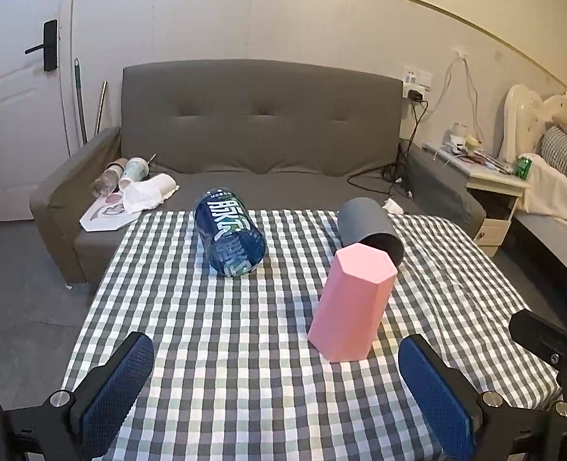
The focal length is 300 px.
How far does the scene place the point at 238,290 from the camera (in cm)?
32.8

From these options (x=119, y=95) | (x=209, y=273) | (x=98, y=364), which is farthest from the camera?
(x=119, y=95)

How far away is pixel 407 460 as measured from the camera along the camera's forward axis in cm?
16.9

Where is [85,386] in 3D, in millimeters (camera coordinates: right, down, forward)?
(-58, 45, 65)

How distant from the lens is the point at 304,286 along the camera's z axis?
34.2 centimetres

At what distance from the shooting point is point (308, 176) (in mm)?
1167

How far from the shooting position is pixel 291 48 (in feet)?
3.536

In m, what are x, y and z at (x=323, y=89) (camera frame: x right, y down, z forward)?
(0.160, -0.561, 1.090)

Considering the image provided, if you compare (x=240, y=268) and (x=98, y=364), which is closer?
(x=98, y=364)

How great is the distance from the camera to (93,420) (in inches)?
2.21

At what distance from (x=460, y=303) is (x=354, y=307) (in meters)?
0.209

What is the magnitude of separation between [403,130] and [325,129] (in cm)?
40.5

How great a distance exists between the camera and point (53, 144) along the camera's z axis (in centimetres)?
111.2

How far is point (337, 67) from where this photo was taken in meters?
1.136

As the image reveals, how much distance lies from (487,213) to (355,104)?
85.7 centimetres

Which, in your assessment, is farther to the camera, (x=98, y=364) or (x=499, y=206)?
(x=499, y=206)

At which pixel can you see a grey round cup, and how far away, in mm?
(368,227), 342 mm

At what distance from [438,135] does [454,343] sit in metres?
1.378

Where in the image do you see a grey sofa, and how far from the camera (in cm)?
(262, 137), 113.1 cm

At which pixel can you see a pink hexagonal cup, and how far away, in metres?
(353, 302), 0.224 metres

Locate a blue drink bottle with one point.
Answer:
[228,231]

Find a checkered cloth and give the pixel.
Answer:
(238, 380)
